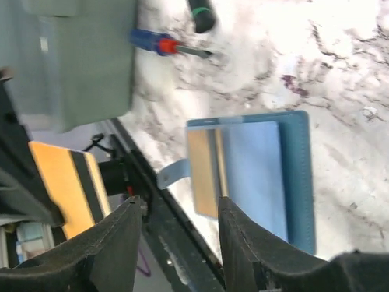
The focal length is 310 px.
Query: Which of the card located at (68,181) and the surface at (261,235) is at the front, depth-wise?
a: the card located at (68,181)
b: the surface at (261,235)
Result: b
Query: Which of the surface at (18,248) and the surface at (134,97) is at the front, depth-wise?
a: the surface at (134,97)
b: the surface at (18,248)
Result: a
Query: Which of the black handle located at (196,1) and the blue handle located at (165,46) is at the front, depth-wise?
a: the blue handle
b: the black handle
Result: b
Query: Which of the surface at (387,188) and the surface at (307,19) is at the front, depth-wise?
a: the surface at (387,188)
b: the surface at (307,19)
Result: a
